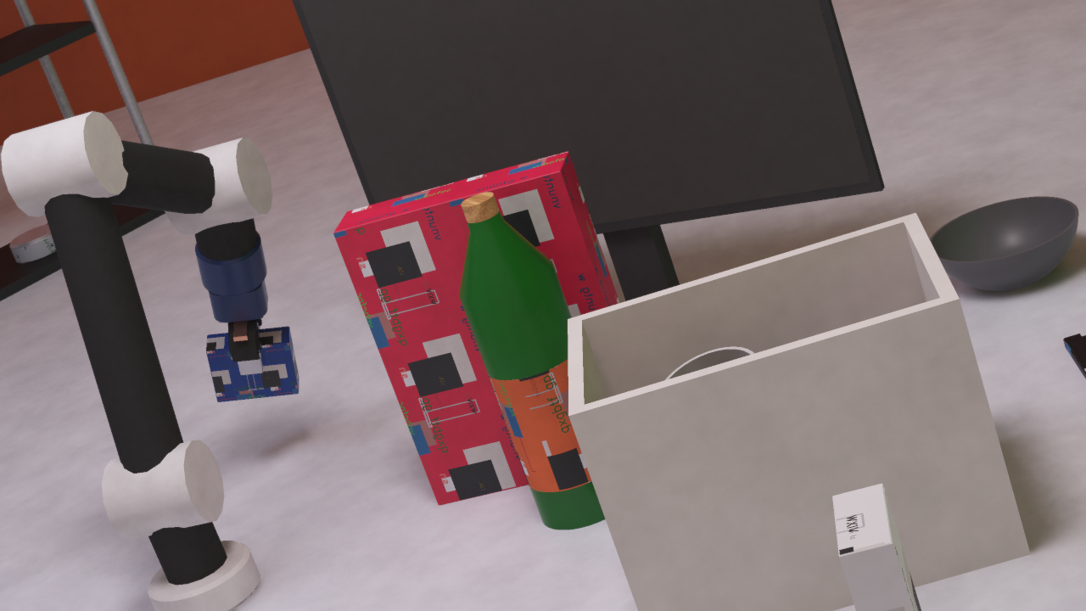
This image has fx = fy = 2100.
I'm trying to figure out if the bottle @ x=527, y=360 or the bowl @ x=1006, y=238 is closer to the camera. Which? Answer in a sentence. That would be the bottle.
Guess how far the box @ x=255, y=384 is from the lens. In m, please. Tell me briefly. Estimated at 2.24 m.
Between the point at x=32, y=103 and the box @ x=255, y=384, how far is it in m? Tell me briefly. roughly 2.32 m
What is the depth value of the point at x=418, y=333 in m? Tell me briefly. Roughly 1.97 m from the viewpoint.
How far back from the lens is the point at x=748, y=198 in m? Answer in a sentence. Its depth is about 2.12 m.
